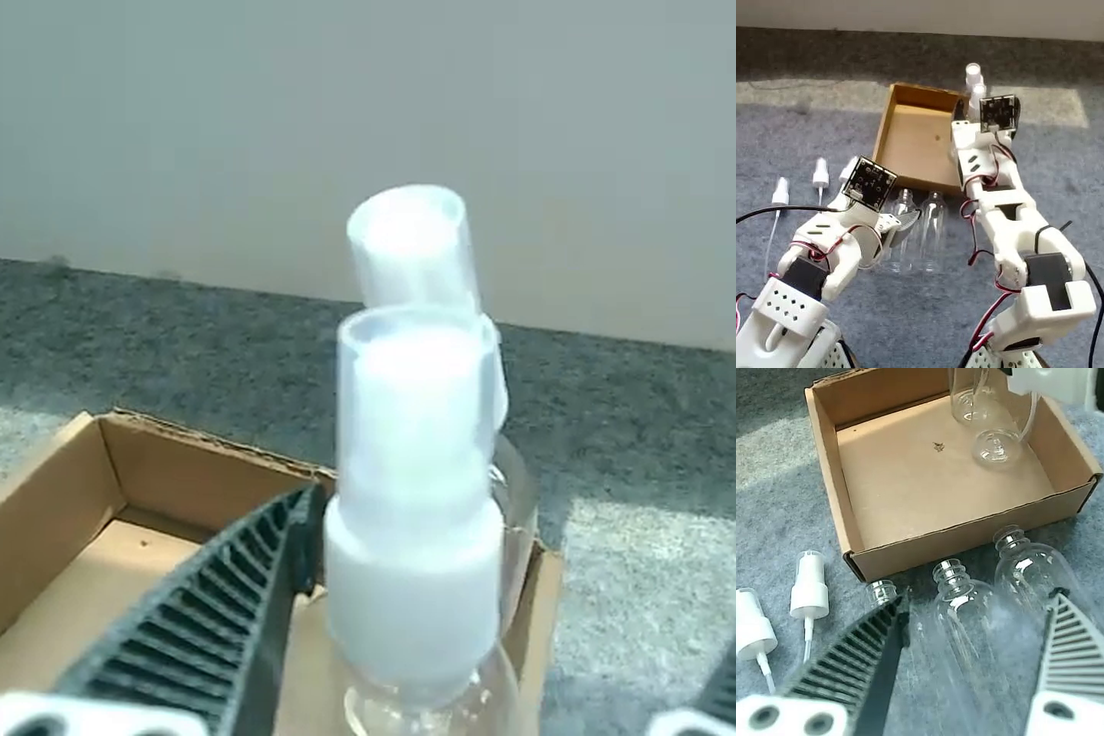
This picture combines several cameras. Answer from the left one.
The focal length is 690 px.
<question>Where along the depth axis is the spot at <503, 37>, counting from the camera?</question>
<answer>approximately 27.2 centimetres</answer>
<question>Out of the spot at <480, 202> and the spot at <34, 512>, which one is the farther away?</question>
<answer>the spot at <480, 202></answer>
<question>Could you estimate how far the spot at <690, 684> is from the camera?</question>
<answer>approximately 19.6 centimetres</answer>
<question>What's the z-distance of the spot at <57, 656> from the camera?</question>
<answer>approximately 19.9 centimetres</answer>
